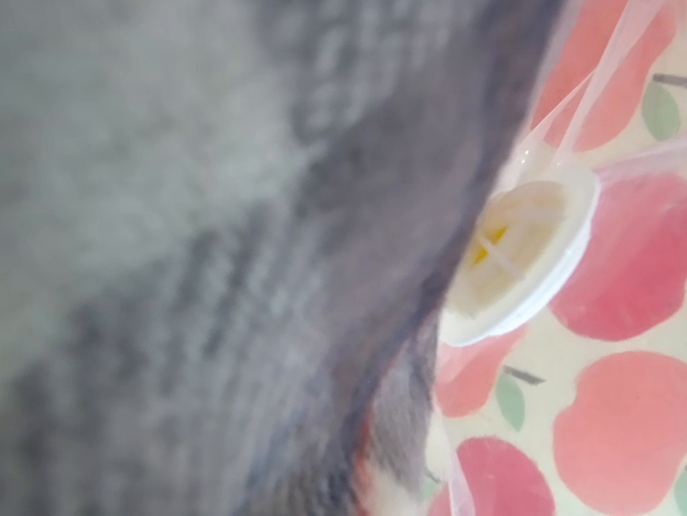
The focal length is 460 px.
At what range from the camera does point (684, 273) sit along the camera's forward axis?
518 millimetres

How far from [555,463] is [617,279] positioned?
0.717ft

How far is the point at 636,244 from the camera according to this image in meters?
0.532

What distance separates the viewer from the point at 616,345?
54.1 centimetres

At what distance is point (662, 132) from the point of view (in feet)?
1.711

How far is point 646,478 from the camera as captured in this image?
1.752ft

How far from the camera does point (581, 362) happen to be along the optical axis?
1.814 feet

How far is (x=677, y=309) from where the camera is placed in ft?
1.708

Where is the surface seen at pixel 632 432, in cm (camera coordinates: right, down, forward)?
(32.5, 18.6, 53.8)

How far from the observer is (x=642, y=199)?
0.529 m

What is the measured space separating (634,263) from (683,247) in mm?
46

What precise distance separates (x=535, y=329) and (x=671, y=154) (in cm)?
22.3

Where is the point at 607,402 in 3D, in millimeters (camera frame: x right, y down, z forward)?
(302, 157, 546)

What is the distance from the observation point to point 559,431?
1.847 feet

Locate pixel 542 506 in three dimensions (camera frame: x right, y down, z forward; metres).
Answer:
(0.243, 0.288, 0.572)
